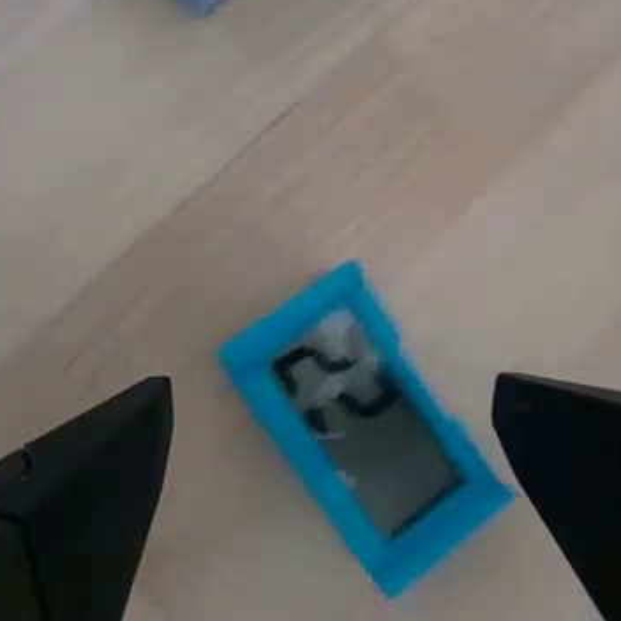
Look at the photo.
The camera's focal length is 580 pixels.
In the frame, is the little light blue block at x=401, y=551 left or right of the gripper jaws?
right
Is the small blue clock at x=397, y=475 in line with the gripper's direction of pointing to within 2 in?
yes
